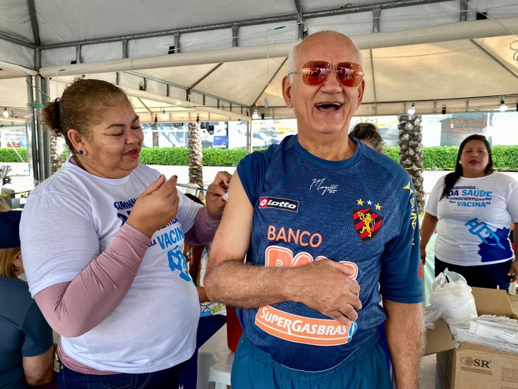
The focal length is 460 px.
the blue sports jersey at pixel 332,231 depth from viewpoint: 85.7 cm
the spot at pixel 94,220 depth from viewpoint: 93.8 cm
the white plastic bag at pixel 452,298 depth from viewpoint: 131.7 cm
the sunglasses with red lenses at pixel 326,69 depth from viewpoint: 89.6 cm
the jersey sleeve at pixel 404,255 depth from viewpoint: 92.1 cm
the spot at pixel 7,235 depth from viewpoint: 125.4 cm
